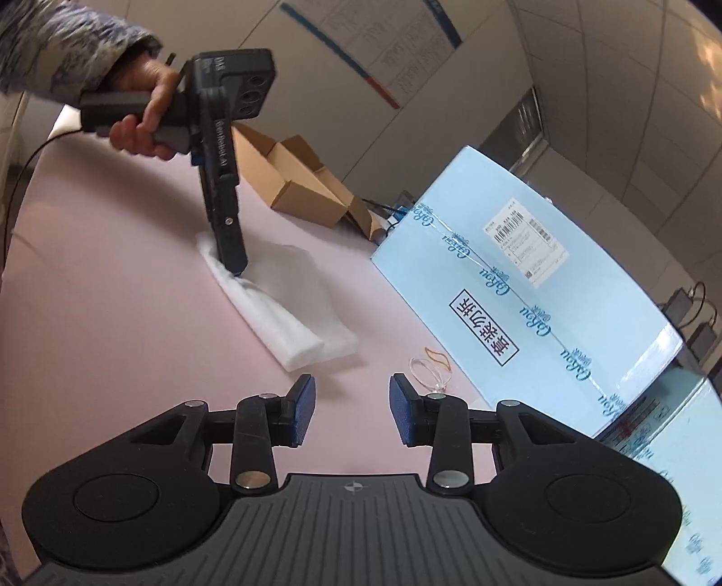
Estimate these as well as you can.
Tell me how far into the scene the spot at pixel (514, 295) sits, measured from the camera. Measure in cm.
46.1 centimetres
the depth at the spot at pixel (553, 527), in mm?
36 millimetres
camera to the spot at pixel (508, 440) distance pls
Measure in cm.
6.8 centimetres
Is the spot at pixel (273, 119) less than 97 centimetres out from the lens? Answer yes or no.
no
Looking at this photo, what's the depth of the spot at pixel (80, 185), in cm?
20.6 centimetres
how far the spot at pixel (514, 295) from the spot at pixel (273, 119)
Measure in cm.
172.0 centimetres
